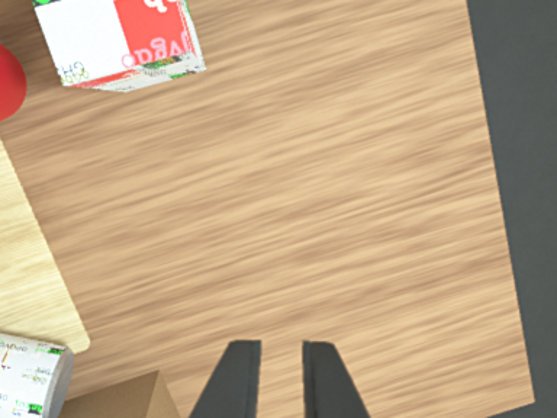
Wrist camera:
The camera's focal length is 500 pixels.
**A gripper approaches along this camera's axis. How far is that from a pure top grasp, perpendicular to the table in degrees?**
13

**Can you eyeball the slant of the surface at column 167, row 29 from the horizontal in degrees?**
0

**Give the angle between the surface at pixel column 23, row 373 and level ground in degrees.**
44

